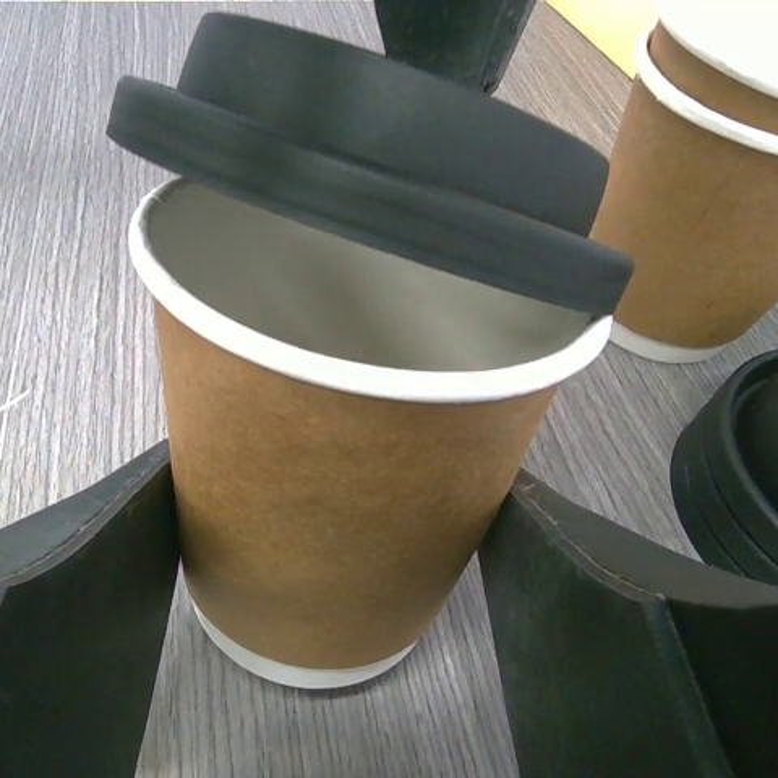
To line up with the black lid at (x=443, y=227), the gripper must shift right.
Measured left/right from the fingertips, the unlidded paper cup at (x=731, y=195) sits 109 mm right.
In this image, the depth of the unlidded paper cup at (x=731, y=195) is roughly 170 mm.
